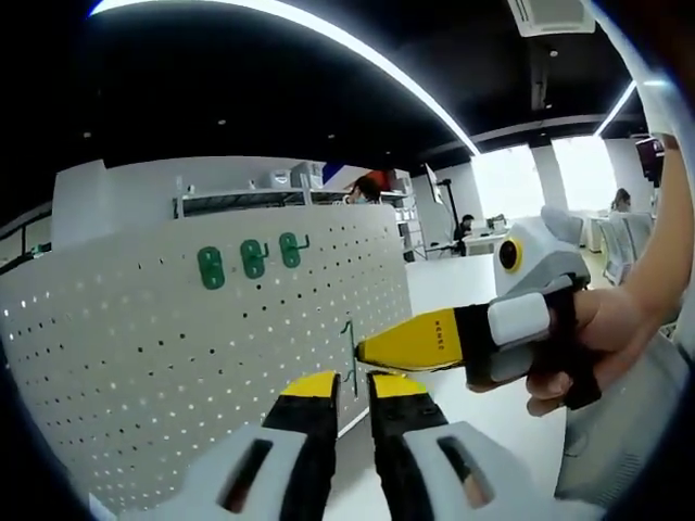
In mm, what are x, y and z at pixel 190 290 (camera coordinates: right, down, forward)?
(-160, 25, 189)

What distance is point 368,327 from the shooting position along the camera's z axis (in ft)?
1.25

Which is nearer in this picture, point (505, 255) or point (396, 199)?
point (505, 255)

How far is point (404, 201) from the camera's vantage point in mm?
4519

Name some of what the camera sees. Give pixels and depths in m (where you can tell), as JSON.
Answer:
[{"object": "hook", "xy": [352, 339]}, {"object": "white worktop", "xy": [478, 413], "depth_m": 0.282}]

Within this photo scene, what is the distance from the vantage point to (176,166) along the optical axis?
6.272 feet

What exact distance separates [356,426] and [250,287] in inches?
11.84

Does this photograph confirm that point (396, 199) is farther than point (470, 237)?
Yes

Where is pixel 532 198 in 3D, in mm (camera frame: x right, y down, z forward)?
(4316, -1599, 4016)

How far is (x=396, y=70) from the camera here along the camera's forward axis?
164.9cm

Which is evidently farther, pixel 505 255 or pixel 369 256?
pixel 369 256

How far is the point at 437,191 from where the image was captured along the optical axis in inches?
80.28

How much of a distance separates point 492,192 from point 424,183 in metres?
1.73

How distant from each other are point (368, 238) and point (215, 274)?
10.34 inches

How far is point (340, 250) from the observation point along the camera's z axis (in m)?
0.35

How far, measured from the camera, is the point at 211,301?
20.5cm

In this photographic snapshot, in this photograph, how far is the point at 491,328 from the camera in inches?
3.54

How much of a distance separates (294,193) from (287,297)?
2683 mm
